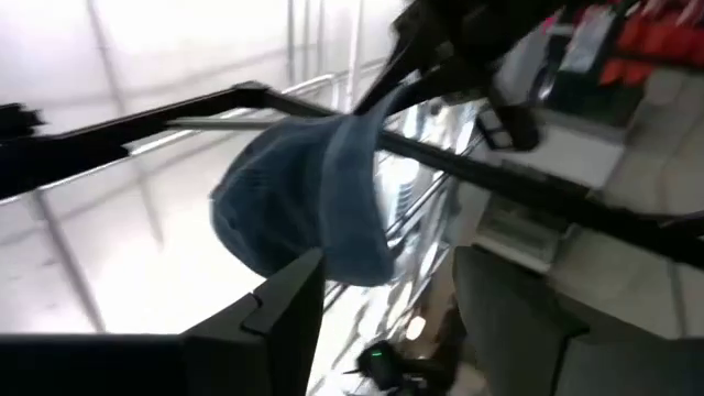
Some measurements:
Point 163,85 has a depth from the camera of 204 cm.
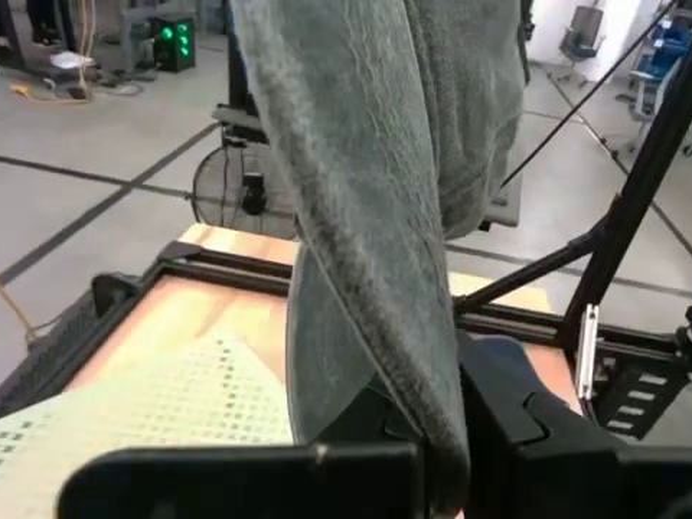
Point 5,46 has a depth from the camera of 426 cm.
